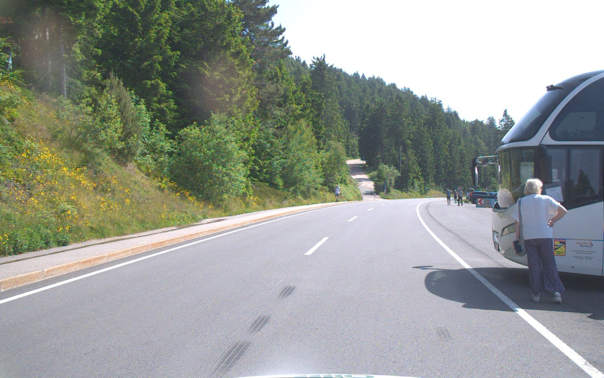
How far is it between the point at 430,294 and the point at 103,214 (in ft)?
38.9

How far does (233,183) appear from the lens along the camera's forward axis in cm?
2779

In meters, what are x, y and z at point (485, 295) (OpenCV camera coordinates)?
(2.61, 1.53, 7.41)

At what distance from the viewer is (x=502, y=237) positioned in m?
9.41

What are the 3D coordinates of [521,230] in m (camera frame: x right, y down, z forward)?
(3.08, 0.61, 7.29)

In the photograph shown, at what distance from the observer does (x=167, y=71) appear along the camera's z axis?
32.6 metres

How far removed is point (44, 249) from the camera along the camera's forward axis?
1180 cm

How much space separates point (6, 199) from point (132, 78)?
2078 cm

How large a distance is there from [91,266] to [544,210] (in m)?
7.89

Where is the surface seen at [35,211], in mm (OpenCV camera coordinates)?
(-6942, 624, 13006)

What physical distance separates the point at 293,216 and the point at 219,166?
459 cm

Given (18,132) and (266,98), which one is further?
(266,98)

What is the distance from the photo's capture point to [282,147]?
45186 millimetres

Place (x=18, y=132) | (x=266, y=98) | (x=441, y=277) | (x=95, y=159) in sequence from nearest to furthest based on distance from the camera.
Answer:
(x=441, y=277) → (x=18, y=132) → (x=95, y=159) → (x=266, y=98)

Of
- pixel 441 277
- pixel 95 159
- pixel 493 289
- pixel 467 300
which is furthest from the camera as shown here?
pixel 95 159

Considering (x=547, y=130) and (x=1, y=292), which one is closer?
(x=1, y=292)

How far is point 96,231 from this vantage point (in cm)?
1441

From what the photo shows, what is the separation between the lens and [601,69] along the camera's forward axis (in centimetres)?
798

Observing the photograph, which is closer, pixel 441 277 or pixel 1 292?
pixel 1 292

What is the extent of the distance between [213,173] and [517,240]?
21.7m

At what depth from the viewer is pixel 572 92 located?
804cm

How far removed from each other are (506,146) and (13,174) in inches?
502

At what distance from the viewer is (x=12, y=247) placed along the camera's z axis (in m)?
10.9
